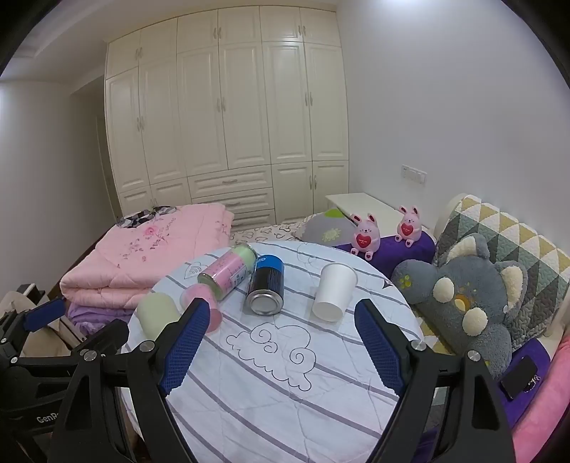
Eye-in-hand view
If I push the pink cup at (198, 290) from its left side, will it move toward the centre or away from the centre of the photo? Toward the centre
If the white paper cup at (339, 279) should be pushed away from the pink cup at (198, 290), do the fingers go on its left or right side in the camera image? Left
